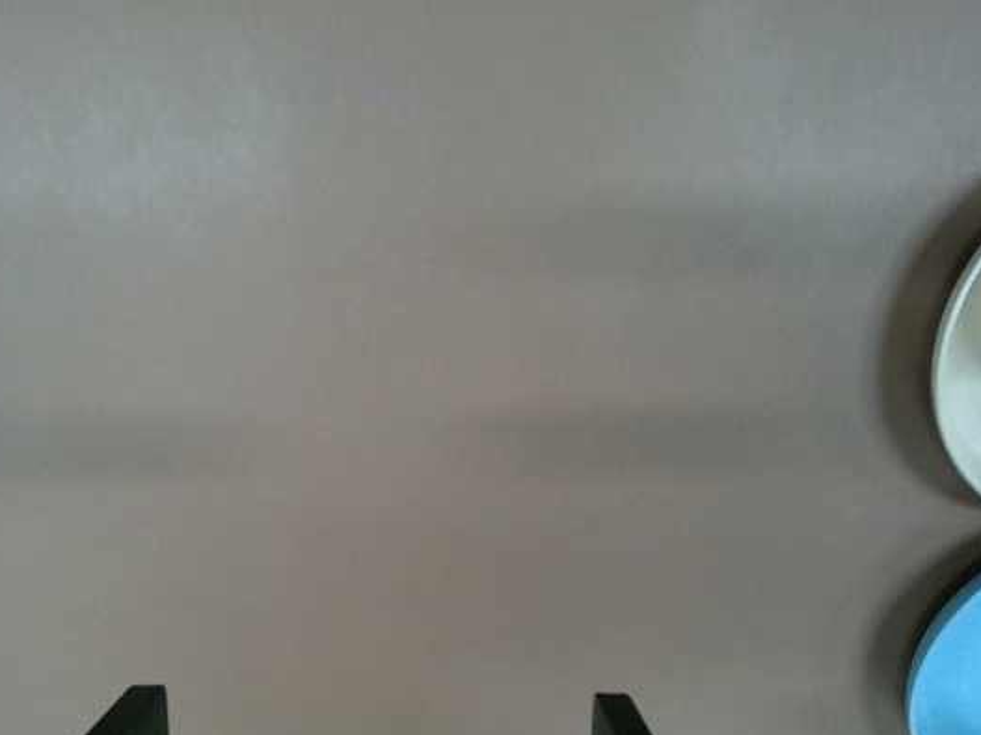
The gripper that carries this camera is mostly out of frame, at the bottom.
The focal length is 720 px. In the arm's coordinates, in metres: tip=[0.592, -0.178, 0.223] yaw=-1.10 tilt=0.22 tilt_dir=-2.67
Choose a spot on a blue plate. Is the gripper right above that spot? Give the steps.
Blue plate: at (965, 665)
Where the gripper would land: (405, 445)
Offset right in the picture ~ 0.313 m
Offset up in the picture ~ -0.134 m
Picture right, in the arm's axes = (cos(yaw), sin(yaw)) = (cos(-1.10), sin(-1.10)) = (0.454, -0.891)
Picture up, in the arm's axes = (-sin(yaw), cos(yaw)) = (0.891, 0.454)
Move = offset right * picture right + offset up * picture up = 0.313 * (0.454, -0.891) + (-0.134) * (0.891, 0.454) = (0.023, -0.340) m
New position = tip + move = (0.592, -0.178) + (0.023, -0.340) = (0.615, -0.518) m
Distance to move = sqrt(0.023**2 + (-0.340)**2) = 0.341 m
Lined up (within 0.02 m)? 0.341 >= 0.02, so no
